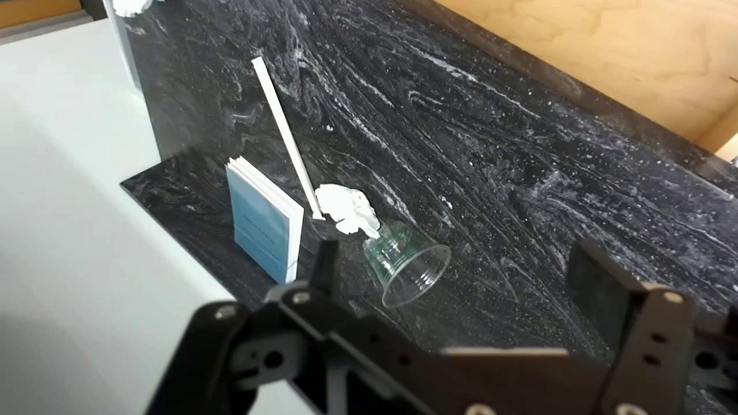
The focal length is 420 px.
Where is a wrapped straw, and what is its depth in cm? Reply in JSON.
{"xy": [285, 135], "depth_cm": 58.5}
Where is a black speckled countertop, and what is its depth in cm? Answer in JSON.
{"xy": [490, 144], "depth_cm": 38.8}
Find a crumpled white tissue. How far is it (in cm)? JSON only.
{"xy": [347, 208], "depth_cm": 53.8}
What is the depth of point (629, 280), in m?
0.127
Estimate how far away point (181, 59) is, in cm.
66.0
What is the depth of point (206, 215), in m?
0.900
